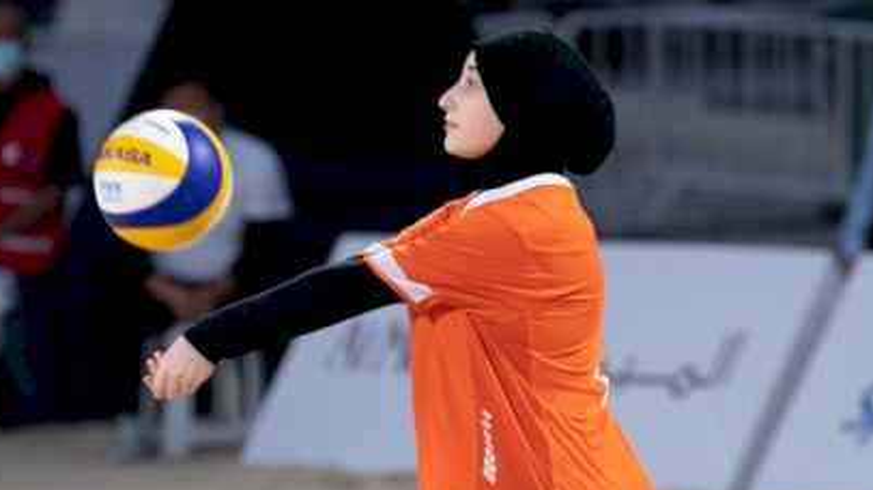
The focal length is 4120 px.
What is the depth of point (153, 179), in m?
8.477
